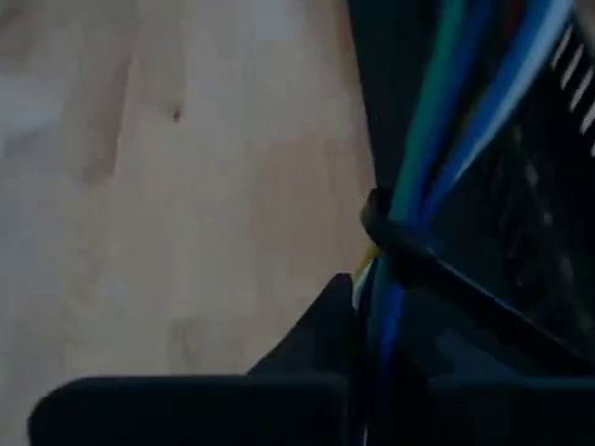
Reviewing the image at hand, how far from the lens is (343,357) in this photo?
6.4 cm

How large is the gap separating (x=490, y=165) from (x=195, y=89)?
188mm

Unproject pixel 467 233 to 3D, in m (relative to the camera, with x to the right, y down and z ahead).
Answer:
(0.081, 0.005, 0.187)

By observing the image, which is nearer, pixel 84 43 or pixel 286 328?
pixel 286 328

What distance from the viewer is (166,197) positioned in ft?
0.771

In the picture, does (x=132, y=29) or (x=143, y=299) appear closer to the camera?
(x=143, y=299)

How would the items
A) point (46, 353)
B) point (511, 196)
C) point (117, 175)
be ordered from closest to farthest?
point (511, 196), point (46, 353), point (117, 175)

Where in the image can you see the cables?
(446,118)

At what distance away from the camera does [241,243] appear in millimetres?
213

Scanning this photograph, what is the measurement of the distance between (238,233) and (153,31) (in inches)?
7.38

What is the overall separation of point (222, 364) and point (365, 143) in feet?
0.448

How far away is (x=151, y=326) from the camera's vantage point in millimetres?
203

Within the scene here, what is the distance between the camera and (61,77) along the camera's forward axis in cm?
30.1

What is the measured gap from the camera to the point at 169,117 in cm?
26.2

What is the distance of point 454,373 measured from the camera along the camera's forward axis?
2.24 inches

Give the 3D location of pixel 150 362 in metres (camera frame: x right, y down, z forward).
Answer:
(-0.070, 0.067, 0.196)

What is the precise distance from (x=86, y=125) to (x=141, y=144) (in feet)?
0.160

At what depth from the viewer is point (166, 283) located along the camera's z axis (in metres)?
0.212

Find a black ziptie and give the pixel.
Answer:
(453, 284)
